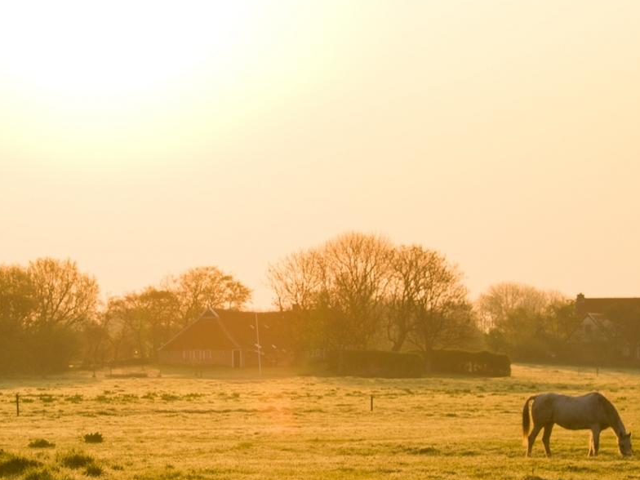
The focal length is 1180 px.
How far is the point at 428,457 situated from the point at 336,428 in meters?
12.0

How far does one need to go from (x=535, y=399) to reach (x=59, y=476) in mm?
14811

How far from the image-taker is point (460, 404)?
56.0 metres

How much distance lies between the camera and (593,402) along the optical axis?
1282 inches

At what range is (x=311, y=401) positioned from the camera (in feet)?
195

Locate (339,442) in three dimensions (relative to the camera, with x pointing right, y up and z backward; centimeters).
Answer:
(51, -579, -3439)

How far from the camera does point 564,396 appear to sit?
33.1 meters

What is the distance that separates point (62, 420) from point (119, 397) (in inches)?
640

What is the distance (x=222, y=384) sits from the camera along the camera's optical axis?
261 ft

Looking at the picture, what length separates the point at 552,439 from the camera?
37317 mm

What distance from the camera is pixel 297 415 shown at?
49.1 m

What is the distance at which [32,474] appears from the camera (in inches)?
920

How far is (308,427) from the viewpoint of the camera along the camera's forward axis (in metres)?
41.2

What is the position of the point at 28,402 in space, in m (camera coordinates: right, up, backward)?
(-14.24, -7.96, -56.96)

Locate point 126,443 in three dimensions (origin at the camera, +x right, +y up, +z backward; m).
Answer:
(-5.43, -5.73, -33.02)

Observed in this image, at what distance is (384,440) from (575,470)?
28.5 feet
